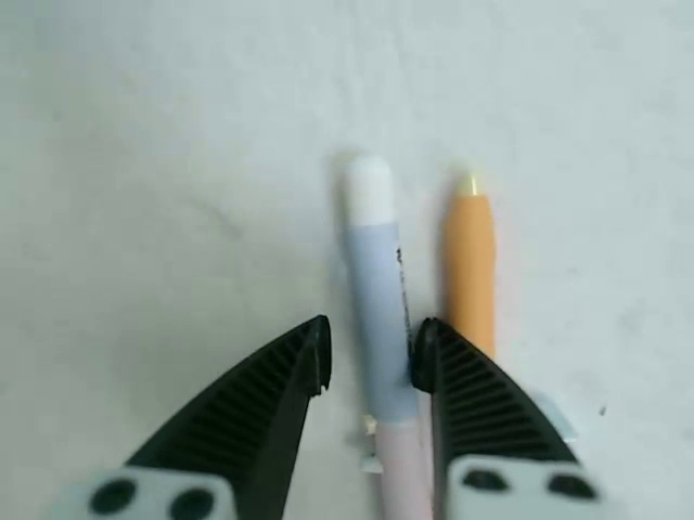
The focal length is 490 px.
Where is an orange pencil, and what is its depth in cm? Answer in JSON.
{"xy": [468, 232], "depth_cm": 12.7}
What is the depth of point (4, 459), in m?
0.16
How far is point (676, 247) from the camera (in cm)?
13.1
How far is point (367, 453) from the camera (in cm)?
15.3
